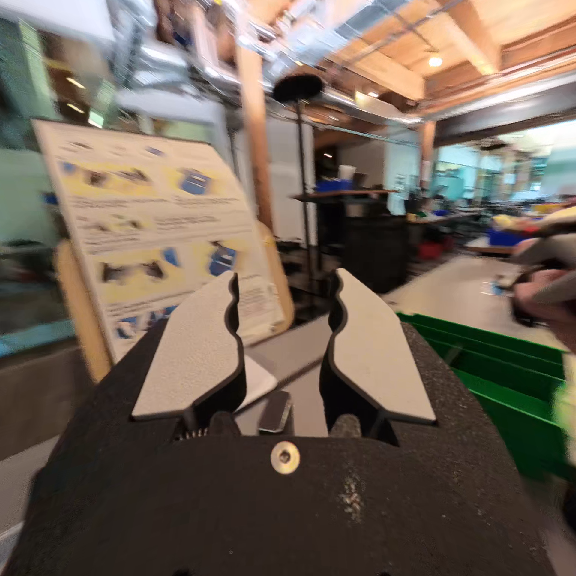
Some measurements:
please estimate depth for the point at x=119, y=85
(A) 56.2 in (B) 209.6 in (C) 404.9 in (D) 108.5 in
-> D
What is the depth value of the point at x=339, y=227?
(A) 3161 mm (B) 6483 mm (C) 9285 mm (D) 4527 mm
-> A
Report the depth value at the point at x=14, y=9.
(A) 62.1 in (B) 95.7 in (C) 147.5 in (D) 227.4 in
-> A
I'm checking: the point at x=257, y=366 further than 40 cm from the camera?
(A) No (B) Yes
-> B
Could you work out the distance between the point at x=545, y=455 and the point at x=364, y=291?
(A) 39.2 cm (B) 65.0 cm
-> A
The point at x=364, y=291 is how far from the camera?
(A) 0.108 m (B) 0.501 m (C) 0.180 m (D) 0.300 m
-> A
